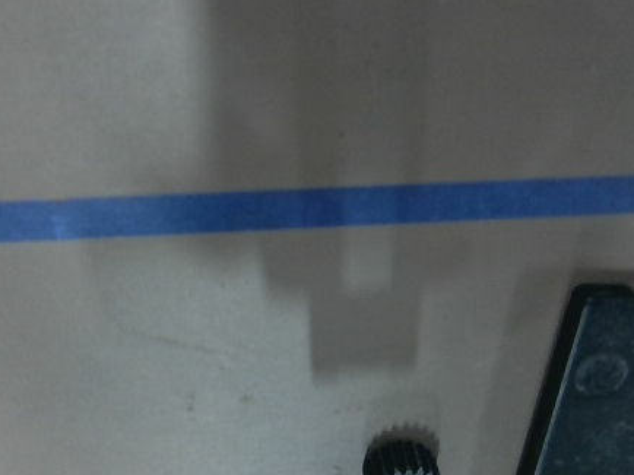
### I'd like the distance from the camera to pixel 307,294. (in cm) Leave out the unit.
16.6

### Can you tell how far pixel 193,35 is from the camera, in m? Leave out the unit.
0.138

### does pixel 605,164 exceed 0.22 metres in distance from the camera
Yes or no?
No.

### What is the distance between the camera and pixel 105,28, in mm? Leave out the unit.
136

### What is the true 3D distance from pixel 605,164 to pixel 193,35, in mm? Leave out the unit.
96

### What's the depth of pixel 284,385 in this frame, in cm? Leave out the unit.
17.7

